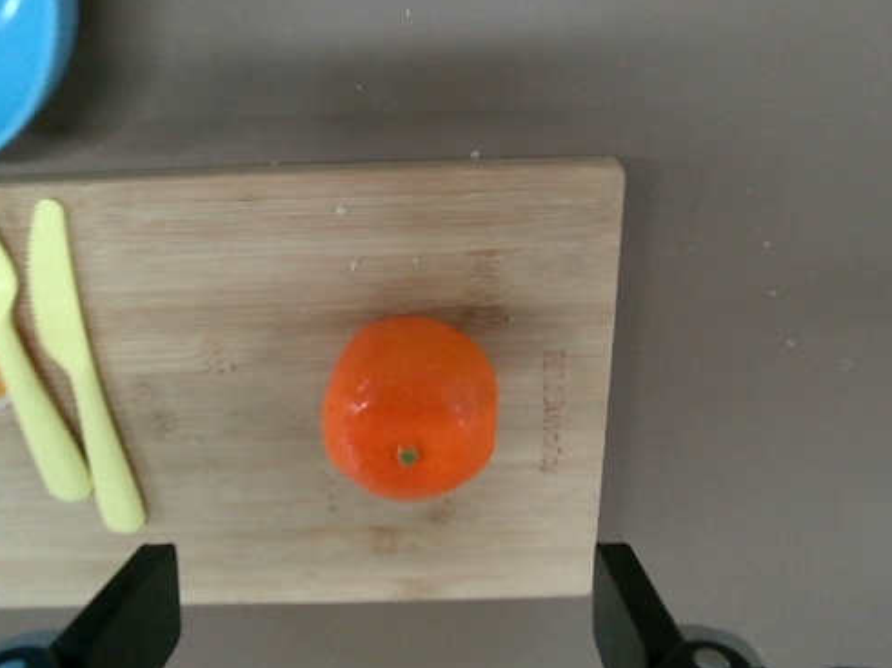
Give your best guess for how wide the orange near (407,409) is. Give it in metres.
0.068 m.
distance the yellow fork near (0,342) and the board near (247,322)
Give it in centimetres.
10.8 cm.
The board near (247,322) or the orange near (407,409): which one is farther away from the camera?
The board.
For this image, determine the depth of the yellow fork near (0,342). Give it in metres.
0.306 m.
